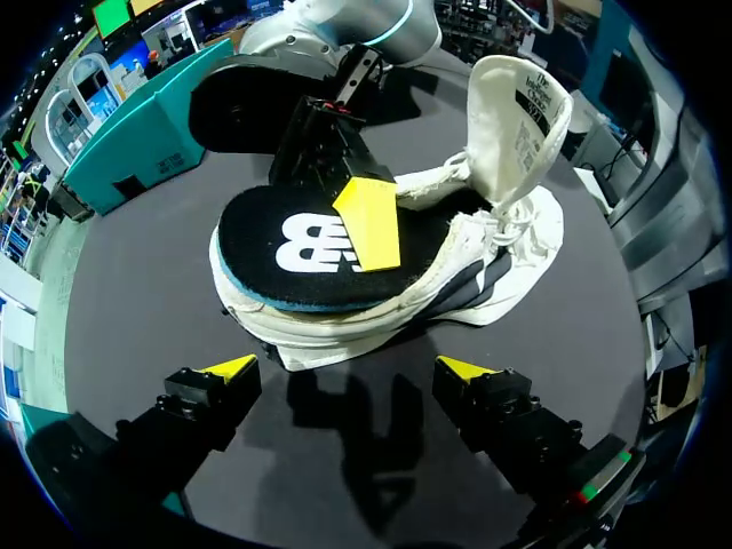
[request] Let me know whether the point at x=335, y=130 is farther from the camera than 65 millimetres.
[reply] Yep.
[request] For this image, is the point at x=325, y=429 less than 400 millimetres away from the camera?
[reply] Yep.
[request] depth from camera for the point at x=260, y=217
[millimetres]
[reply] 90
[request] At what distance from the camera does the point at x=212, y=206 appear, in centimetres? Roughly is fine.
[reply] 24
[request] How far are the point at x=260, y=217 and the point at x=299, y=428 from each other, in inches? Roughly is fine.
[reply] 6
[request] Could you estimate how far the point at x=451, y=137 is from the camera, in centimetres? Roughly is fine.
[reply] 27
